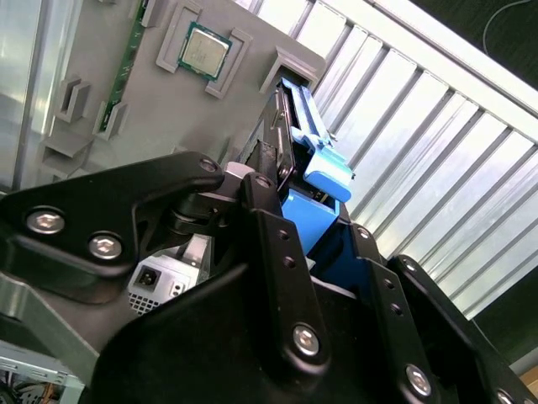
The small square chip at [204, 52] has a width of 3.7 cm.
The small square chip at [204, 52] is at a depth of 28.3 cm.
